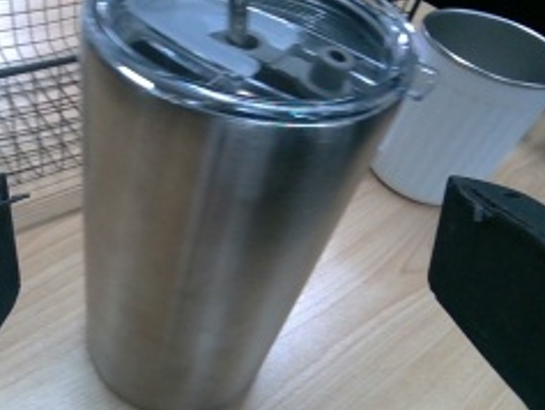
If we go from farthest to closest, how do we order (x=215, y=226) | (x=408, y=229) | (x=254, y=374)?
(x=408, y=229), (x=254, y=374), (x=215, y=226)

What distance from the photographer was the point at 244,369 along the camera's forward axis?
0.652ft

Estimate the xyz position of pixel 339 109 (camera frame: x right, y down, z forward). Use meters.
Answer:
(0.014, -0.021, 0.112)

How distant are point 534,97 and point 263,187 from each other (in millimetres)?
229

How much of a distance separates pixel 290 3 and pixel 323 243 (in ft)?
0.235

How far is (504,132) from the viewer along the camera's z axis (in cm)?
30.9

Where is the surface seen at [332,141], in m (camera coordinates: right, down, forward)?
(0.013, -0.014, 0.114)

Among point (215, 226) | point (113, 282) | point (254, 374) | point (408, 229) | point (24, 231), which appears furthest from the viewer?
point (408, 229)

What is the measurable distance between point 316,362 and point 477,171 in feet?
0.541

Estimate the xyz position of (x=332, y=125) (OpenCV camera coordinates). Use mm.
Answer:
(12, -17, 111)

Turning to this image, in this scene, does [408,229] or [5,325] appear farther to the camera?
[408,229]

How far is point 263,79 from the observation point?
126 mm

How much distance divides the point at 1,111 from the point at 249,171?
0.904 feet

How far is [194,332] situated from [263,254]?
0.146ft

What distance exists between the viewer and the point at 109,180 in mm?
128

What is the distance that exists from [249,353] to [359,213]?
16.6 cm

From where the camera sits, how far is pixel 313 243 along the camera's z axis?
0.148m

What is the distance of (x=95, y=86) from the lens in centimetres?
11.4

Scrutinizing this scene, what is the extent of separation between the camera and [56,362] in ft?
0.713

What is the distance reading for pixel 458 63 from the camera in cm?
28.8

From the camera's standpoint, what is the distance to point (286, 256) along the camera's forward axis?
0.144m

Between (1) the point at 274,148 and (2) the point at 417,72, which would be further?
(2) the point at 417,72

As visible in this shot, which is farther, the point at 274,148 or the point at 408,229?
the point at 408,229
